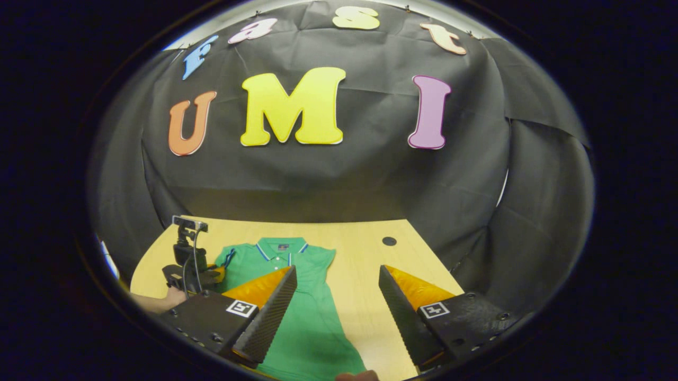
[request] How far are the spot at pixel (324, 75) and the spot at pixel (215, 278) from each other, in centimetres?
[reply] 71.5 centimetres or so.
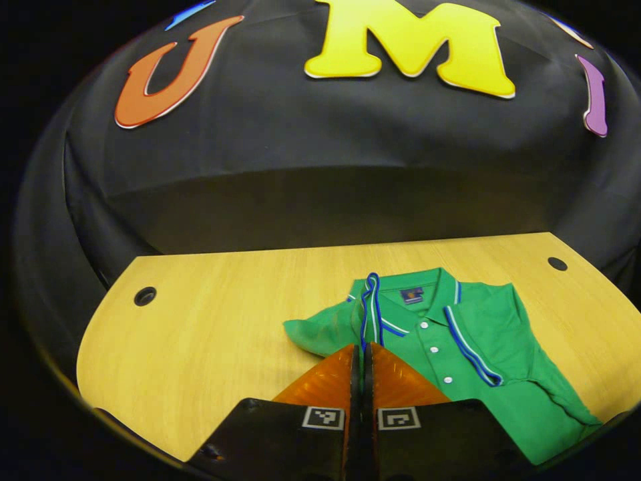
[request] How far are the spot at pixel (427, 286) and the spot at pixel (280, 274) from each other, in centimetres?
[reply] 22.2 centimetres or so.
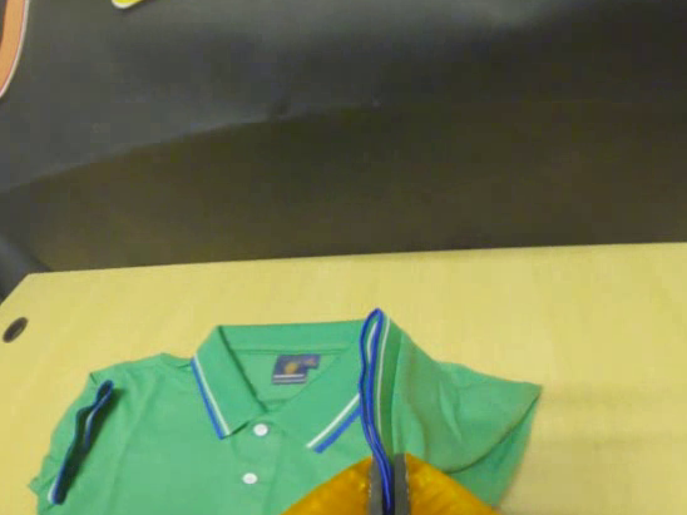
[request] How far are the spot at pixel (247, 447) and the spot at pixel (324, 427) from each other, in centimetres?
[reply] 5.8 centimetres or so.
